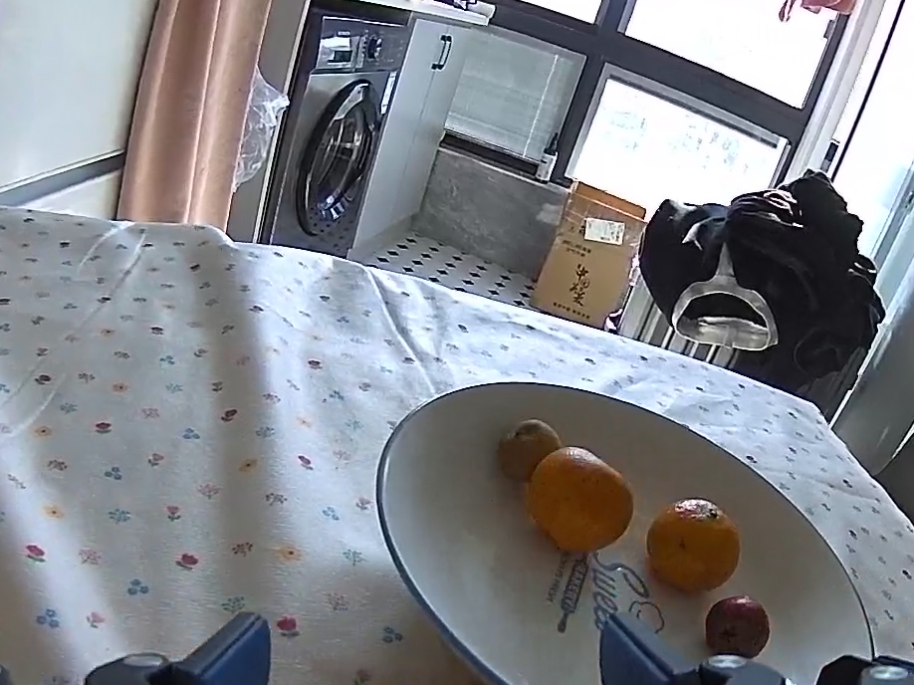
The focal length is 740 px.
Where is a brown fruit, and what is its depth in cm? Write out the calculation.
Pixel: (532, 439)
Opposite edges: (502, 472), (548, 425)
Apparent span = sqrt((548 - 502)^2 + (472 - 425)^2) = 66 px
Real span ≈ 2.9 cm
Distance from the camera = focal length * real span / apparent span = 740 * 2.9 / 66 = 32.5 cm
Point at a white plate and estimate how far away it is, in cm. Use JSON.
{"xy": [521, 605], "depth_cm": 27.0}
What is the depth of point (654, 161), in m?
2.641
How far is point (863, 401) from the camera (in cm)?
124.1
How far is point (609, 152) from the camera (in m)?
2.677
